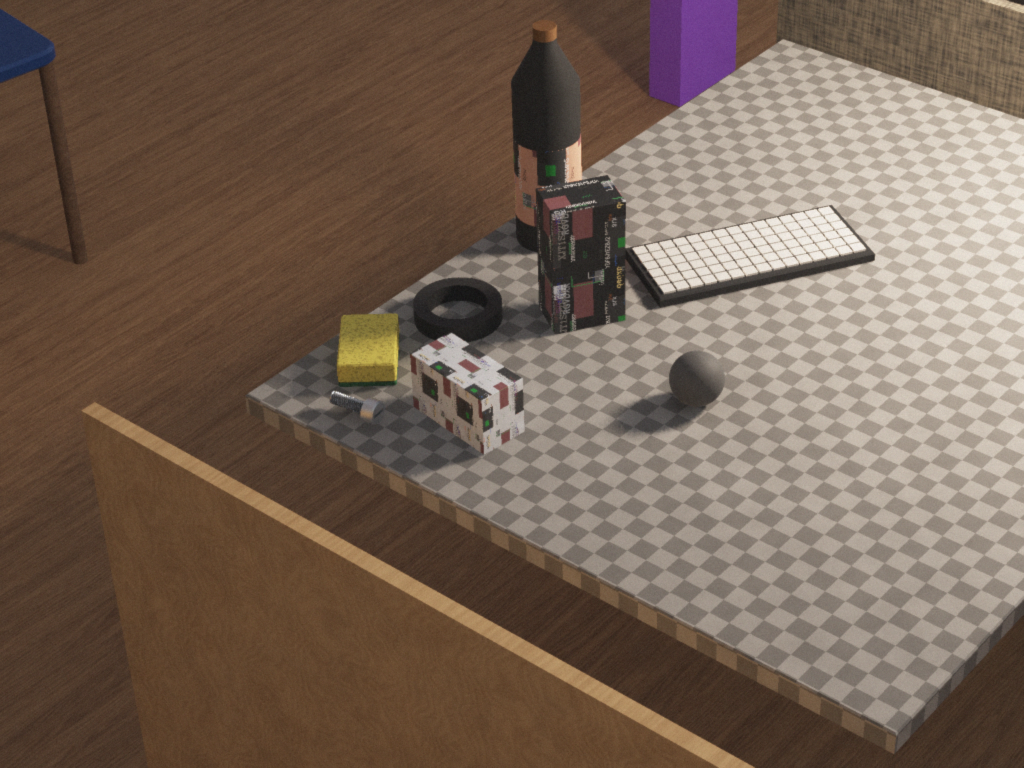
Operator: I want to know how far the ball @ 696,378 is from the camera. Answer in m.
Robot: 2.51
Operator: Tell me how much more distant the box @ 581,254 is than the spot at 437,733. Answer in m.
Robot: 0.39
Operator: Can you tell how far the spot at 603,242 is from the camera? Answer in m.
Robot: 2.62
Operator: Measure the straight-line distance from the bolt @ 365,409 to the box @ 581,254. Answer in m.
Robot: 0.33
